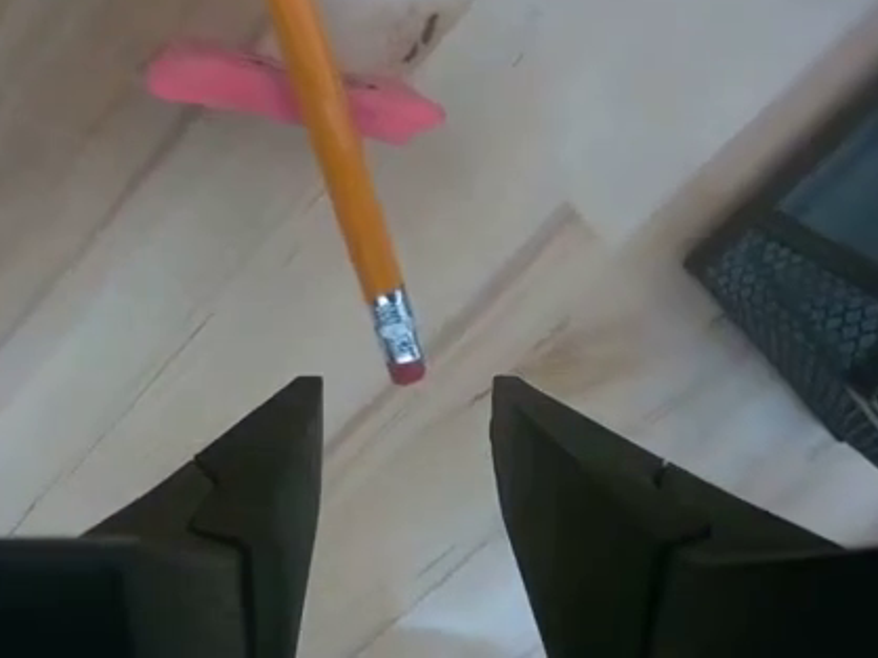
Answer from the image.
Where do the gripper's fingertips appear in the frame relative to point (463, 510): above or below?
Above
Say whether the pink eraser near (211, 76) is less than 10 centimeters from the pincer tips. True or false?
true
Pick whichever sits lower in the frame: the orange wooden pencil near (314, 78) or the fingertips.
The fingertips
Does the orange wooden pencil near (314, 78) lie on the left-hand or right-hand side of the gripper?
Left!
